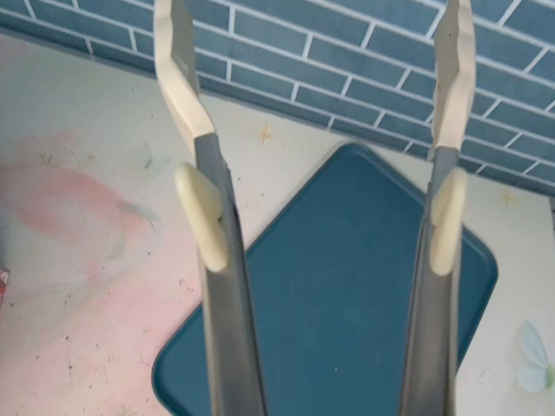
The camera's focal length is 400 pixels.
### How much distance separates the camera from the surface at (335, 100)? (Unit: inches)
21.8

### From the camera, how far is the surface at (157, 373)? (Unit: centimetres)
42.0

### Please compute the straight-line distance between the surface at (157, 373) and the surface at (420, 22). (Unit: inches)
17.1

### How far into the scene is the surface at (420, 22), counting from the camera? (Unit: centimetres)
41.7

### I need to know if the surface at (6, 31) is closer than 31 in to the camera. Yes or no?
Yes.

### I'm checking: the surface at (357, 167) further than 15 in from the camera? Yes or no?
Yes.

